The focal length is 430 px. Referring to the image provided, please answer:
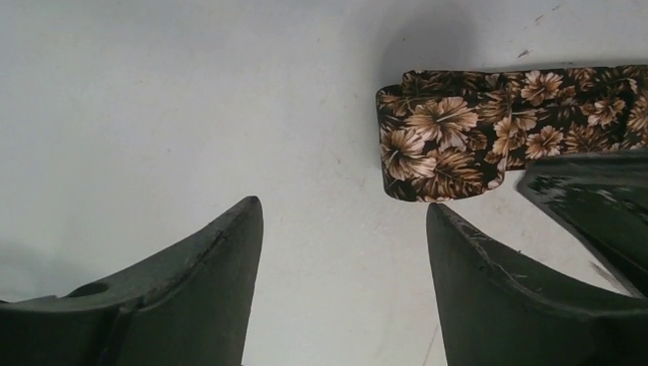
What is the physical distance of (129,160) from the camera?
21.0 cm

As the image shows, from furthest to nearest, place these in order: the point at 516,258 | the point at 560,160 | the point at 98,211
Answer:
1. the point at 98,211
2. the point at 560,160
3. the point at 516,258

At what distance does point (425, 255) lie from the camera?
271 mm

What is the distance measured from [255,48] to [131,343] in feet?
0.53

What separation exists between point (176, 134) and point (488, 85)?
16.5 cm

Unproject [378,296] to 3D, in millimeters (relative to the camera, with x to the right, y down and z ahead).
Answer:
(35, 72, 275)

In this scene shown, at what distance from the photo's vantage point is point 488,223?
272 millimetres

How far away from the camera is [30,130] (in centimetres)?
19.6

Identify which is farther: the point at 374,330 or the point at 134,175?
the point at 374,330

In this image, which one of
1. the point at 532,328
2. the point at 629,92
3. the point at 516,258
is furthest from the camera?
the point at 629,92

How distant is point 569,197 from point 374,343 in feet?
0.61

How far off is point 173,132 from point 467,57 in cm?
15.7

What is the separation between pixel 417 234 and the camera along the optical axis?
0.26m

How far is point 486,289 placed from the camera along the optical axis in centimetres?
8.5

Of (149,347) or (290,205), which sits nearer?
(149,347)

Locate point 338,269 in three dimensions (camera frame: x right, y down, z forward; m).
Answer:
(0.009, 0.052, 0.261)

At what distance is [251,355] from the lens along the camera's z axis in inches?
10.68

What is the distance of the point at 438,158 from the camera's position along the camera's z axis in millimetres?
195

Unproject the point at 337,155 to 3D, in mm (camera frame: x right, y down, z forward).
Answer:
(8, -15, 232)

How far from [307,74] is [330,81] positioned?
0.042 feet

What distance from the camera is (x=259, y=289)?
25.4 cm

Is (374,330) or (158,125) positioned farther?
(374,330)

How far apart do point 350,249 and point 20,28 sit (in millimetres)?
192
